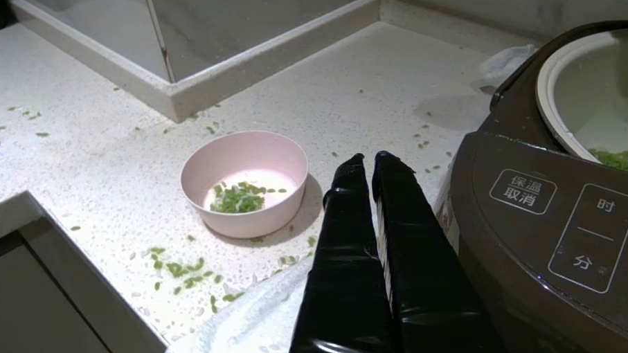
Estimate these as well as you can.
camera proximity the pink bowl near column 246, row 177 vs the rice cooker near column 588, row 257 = the rice cooker
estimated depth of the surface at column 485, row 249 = 161 millimetres
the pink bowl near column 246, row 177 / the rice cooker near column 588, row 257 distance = 360 millimetres
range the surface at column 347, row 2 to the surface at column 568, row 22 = 325 millimetres
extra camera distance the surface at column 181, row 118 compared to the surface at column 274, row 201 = 117 millimetres
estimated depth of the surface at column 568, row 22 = 571 millimetres
